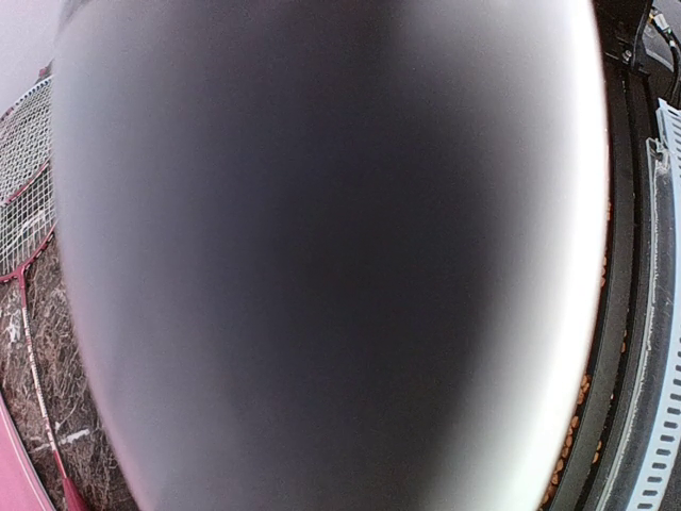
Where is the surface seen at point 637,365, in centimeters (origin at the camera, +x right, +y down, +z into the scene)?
(22.2, 7.8, 19.1)

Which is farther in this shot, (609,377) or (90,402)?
(90,402)

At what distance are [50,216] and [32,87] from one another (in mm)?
272

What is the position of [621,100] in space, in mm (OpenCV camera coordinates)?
(284, -153, 255)

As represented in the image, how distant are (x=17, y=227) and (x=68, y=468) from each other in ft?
0.83

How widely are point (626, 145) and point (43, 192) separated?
0.57 metres

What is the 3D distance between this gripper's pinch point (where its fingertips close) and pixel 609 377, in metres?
0.22

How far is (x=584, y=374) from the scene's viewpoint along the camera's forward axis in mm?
200

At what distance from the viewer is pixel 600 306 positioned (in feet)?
0.69

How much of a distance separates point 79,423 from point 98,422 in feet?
0.08

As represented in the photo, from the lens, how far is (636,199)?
22.8 cm

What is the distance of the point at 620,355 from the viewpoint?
0.650 ft

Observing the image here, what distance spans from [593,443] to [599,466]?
0.067 feet

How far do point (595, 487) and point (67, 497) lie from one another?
1.313 ft

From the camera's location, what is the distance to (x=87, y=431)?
22.5 centimetres

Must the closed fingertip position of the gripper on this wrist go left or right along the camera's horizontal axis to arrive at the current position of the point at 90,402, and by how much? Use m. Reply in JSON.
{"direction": "left", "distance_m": 0.195}

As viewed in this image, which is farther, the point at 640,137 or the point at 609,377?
the point at 640,137

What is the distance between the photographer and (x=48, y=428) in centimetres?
22.8

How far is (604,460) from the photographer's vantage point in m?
0.18

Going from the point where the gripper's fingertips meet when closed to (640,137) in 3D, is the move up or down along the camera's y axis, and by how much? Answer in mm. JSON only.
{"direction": "up", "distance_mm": 164}

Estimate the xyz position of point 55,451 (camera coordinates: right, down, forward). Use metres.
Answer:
(-0.238, 0.168, 0.221)

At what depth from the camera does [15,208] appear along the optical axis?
0.995ft

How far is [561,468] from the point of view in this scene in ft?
0.60
